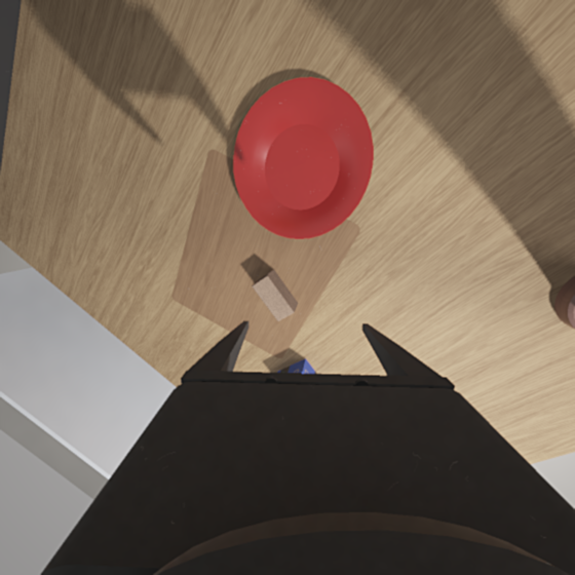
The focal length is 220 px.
the box at (x=275, y=295) z distance from camera = 0.31m
the plate at (x=303, y=158) z distance from camera = 0.27m
the spot at pixel (x=484, y=39) z distance from camera = 0.21m
the spot at pixel (x=310, y=279) z distance from camera = 0.33m
the spot at pixel (x=463, y=163) z distance from camera = 0.24m
the spot at pixel (x=317, y=140) z distance from camera = 0.26m
